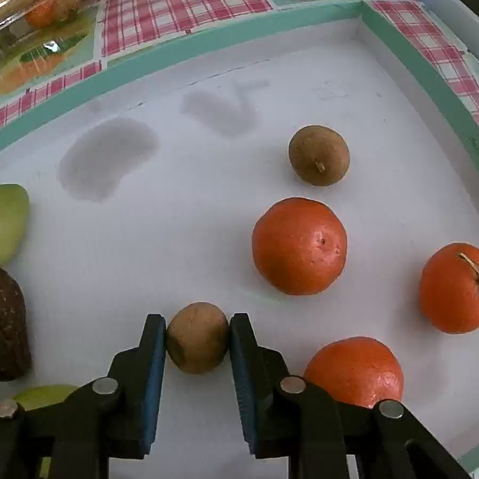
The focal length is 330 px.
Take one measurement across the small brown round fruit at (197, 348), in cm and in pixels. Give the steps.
Physical size: about 2.7 cm
Opposite edges: (197, 302), (197, 374)
Size in pixels = 374 - 302 = 72 px
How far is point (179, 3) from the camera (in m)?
0.205
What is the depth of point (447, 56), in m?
0.148
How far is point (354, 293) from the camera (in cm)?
12.4
